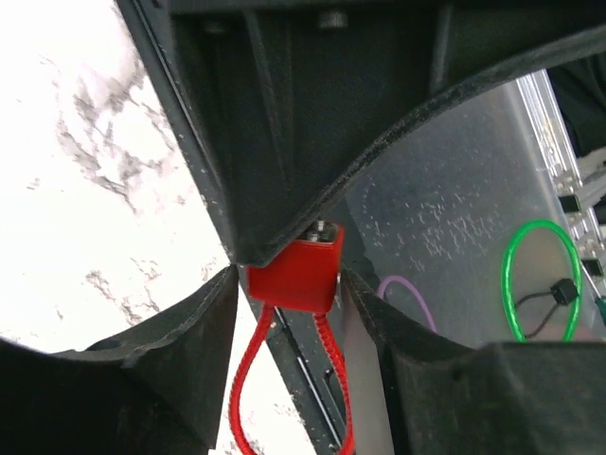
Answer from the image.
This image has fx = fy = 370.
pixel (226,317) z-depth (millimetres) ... 111
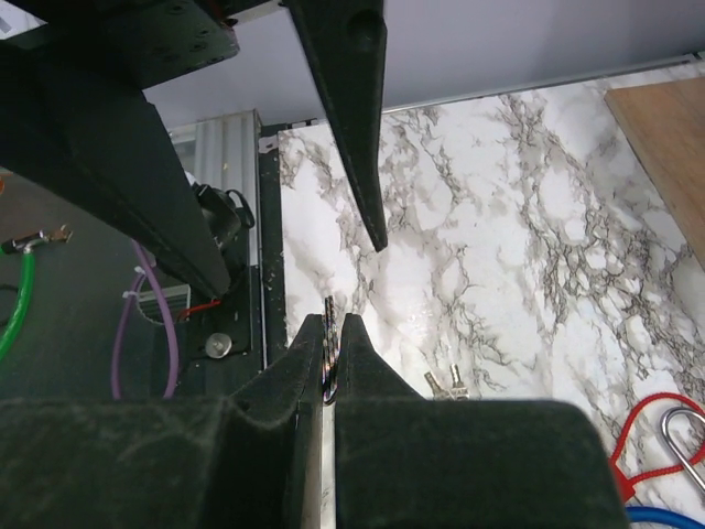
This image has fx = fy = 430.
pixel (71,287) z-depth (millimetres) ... 543
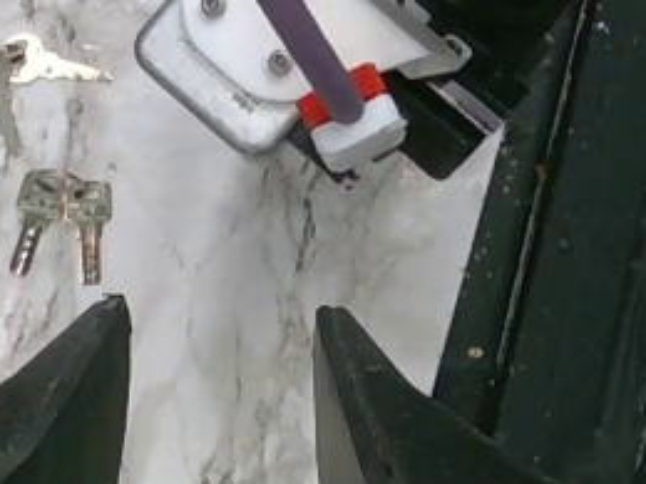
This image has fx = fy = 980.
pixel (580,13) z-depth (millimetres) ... 427
